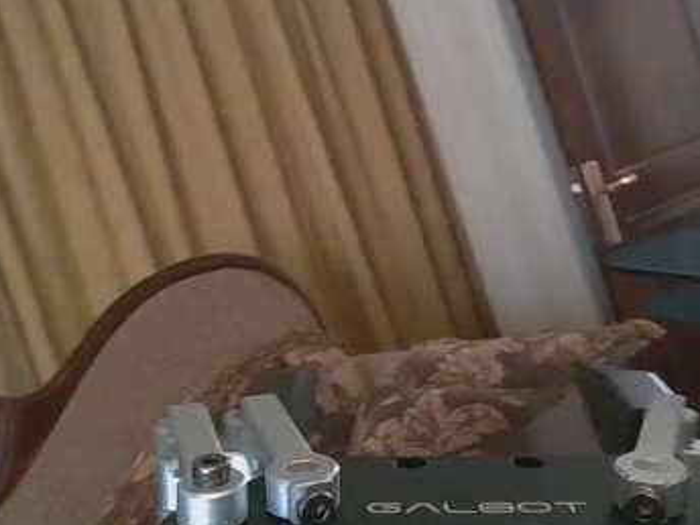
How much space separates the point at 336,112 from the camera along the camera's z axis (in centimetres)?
289.2

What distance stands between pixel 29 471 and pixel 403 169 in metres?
1.74

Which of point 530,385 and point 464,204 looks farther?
point 464,204

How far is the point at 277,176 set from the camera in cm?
269.1

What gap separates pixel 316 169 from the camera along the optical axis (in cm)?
273.9

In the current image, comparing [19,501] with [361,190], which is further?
[361,190]

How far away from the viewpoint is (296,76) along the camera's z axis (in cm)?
274.6

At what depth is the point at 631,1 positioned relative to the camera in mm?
2280

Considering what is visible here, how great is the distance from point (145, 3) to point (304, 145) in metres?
0.68

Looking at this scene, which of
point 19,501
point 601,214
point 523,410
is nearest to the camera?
point 523,410

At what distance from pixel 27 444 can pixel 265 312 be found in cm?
56.4

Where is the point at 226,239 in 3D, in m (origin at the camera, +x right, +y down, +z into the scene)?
(-0.377, -0.078, 2.517)

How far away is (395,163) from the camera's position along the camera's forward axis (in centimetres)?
295.7

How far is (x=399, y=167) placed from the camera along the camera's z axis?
2.96 metres

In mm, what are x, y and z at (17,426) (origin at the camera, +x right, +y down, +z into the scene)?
(-654, 319, 1661)

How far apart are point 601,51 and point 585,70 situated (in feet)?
0.29

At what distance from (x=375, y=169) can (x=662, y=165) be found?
1056 mm

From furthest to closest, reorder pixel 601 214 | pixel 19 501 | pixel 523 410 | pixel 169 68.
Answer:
pixel 169 68, pixel 601 214, pixel 19 501, pixel 523 410

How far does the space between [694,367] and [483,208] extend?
167.2 centimetres

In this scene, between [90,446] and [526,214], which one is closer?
[90,446]

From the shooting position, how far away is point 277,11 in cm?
276.2

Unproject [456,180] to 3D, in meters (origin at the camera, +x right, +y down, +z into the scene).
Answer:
(0.343, -0.267, 2.540)

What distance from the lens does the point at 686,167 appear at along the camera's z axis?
7.550 ft
